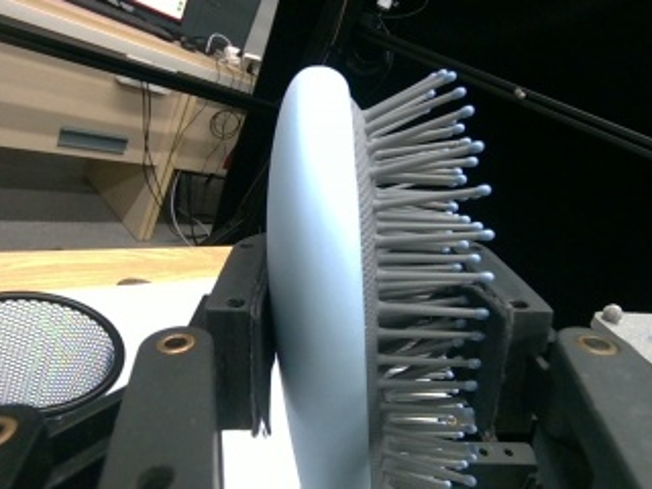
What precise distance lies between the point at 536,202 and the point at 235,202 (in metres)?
0.95

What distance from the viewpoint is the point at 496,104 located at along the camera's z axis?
119.3 centimetres

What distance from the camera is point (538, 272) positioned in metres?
1.16

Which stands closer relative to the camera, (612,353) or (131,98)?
(612,353)

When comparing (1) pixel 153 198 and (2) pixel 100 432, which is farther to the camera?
(1) pixel 153 198

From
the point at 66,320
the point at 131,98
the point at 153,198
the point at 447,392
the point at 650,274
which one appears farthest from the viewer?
the point at 153,198

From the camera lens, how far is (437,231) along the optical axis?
0.295 feet

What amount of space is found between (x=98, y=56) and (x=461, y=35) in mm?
955

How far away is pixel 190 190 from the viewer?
1832 millimetres

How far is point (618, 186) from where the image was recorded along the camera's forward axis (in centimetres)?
104.0

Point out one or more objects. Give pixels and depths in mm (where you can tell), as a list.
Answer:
- hairbrush (316,306): 74 mm
- mesh cup (9,353)

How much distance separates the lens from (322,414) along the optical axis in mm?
77

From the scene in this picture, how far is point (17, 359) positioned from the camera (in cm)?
23.7

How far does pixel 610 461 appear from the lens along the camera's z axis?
0.176 feet

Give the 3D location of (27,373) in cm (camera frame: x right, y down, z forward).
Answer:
(-16.8, 7.3, 24.0)

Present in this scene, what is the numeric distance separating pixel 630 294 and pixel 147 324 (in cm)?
108.9

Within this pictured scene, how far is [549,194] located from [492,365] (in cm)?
118.7

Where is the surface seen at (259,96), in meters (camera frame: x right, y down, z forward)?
(-0.210, -0.466, 1.385)
